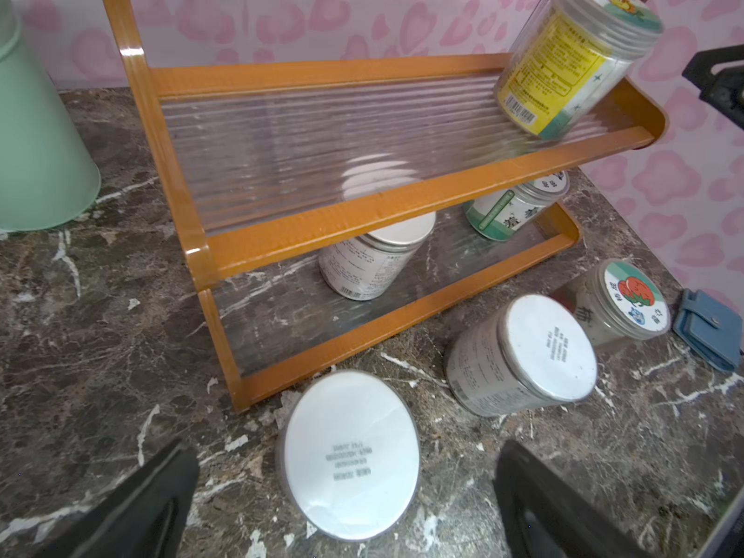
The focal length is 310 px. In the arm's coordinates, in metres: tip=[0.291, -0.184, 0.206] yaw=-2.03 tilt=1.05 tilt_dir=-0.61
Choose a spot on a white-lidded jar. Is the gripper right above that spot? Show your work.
White-lidded jar: at (522, 361)
Where the gripper would land: (302, 469)
Offset right in the picture ≈ 0.167 m
Offset up in the picture ≈ 0.068 m
Picture right, in the arm's axes = (cos(yaw), sin(yaw)) = (cos(-2.03), sin(-2.03)) = (-0.443, -0.896)
Picture up, in the arm's axes = (-sin(yaw), cos(yaw)) = (0.896, -0.443)
Move = offset right × picture right + offset up × picture up = 0.167 × (-0.443, -0.896) + 0.068 × (0.896, -0.443) = (-0.013, -0.180) m
Goal = tip + move = (0.291, -0.184) + (-0.013, -0.180) = (0.278, -0.364) m
Length of the move = √((-0.013)² + (-0.180)²) = 0.180 m
Lined up (within 0.02 m)? 0.180 ≥ 0.02, so no
